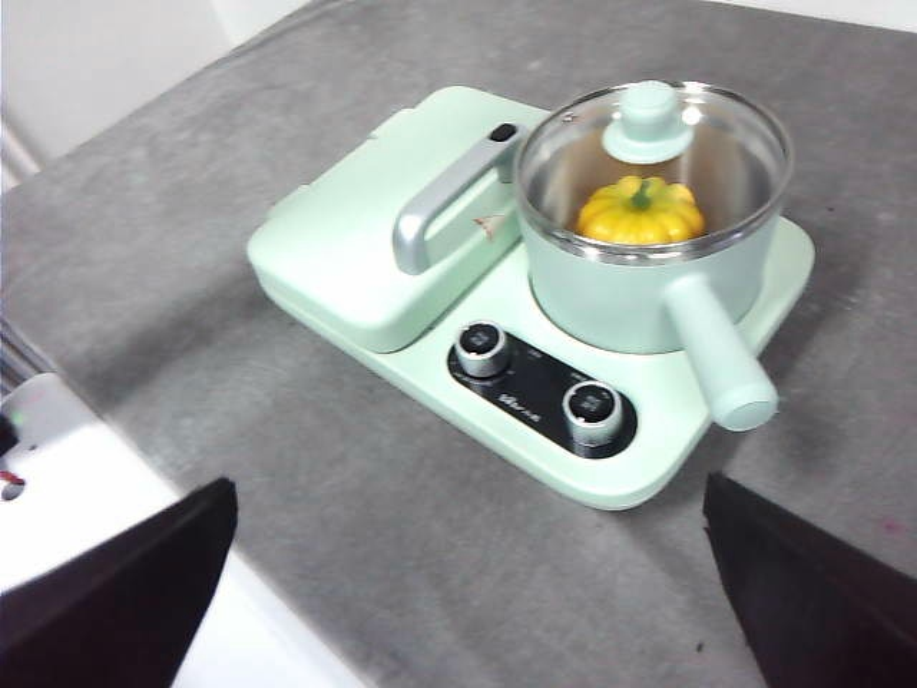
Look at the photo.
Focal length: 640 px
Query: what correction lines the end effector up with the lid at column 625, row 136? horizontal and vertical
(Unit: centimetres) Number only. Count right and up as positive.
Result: [8.6, 4.8]
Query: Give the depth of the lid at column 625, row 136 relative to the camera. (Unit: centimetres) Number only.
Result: 35.9
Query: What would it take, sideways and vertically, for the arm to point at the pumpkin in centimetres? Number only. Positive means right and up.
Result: [10.4, 0.0]
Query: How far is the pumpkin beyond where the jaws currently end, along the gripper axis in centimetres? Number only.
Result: 31.1
